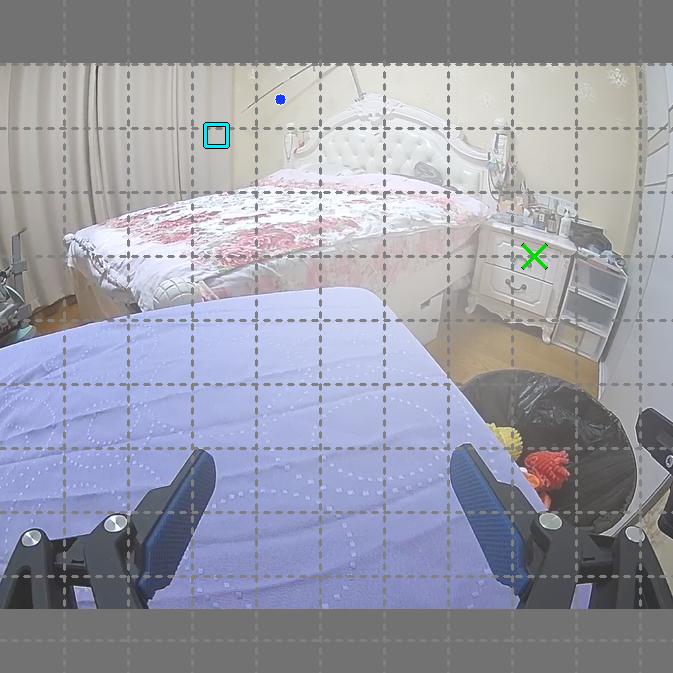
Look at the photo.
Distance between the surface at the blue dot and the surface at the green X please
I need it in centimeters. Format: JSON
{"answer_cm": 260}
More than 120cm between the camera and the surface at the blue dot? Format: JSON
{"answer": true}
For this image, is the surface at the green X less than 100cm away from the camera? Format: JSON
{"answer": false}
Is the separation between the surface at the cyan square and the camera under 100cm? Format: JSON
{"answer": false}
